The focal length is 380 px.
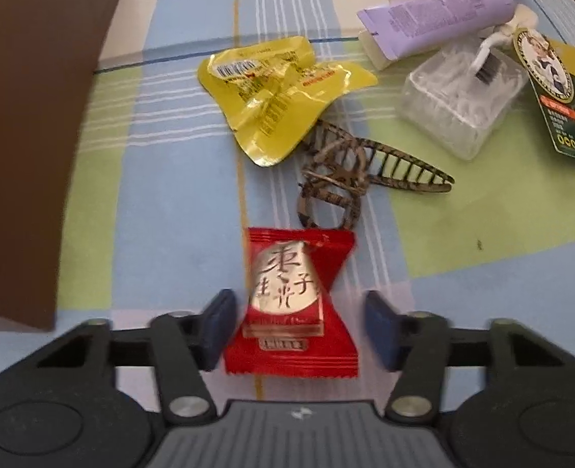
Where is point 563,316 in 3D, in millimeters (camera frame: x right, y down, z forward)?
(147, 48, 164)

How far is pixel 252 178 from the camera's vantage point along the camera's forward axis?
0.20m

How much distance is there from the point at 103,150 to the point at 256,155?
0.326 ft

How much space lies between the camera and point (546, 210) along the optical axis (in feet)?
0.61

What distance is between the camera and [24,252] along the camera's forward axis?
149mm

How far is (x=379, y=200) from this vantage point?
0.19 metres

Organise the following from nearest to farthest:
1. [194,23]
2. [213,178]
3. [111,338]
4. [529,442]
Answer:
1. [529,442]
2. [111,338]
3. [213,178]
4. [194,23]

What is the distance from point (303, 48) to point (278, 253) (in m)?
0.14

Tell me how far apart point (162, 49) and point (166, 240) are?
14.6 cm

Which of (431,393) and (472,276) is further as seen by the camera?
(472,276)

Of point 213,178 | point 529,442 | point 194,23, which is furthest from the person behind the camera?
point 194,23

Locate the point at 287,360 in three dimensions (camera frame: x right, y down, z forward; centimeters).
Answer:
(0.0, 4.7, 13.7)

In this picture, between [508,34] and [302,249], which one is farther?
[508,34]

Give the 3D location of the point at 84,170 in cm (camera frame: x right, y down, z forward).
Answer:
(-12.2, -3.6, 20.4)

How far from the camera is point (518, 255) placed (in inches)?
7.01

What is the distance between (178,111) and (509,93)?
0.658ft

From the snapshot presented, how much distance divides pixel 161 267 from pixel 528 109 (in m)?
0.25

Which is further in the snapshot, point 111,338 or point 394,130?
point 394,130

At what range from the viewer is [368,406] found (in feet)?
0.21

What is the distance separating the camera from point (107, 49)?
244 mm

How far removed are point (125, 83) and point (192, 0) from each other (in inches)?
3.85

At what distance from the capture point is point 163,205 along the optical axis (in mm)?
194

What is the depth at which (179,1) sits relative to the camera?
262 millimetres
